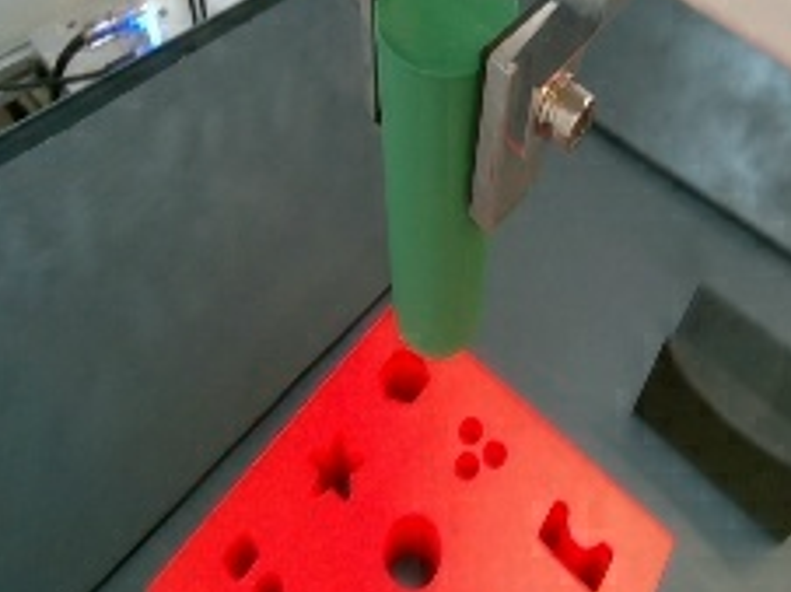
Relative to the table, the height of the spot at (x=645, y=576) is 5 cm.
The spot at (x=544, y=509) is 5 cm above the table.
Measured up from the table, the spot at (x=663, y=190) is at 0 cm.
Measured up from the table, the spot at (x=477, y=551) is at 5 cm.
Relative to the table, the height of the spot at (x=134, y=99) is 15 cm.
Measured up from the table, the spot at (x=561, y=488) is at 5 cm.
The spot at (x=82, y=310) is 10 cm above the table.
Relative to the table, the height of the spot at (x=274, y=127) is 11 cm.
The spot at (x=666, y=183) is 0 cm above the table.
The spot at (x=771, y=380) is 2 cm above the table.
